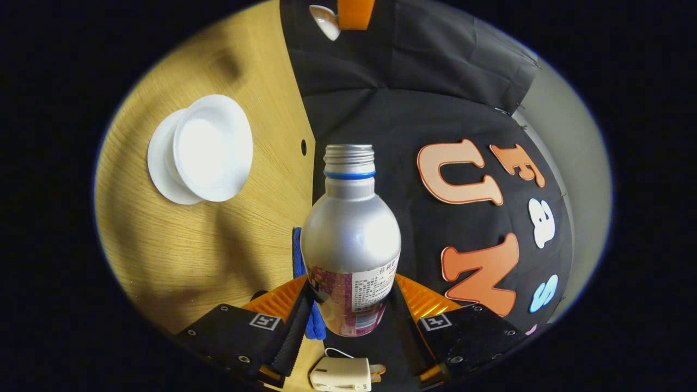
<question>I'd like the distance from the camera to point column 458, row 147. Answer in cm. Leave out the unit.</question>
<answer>51.9</answer>
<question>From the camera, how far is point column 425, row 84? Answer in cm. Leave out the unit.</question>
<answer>52.5</answer>
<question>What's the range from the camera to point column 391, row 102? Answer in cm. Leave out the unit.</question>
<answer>54.7</answer>
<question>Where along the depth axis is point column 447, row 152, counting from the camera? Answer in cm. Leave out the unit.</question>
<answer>51.5</answer>
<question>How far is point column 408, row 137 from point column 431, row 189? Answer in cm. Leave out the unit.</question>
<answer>22.4</answer>
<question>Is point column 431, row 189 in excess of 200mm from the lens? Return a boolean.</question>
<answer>true</answer>
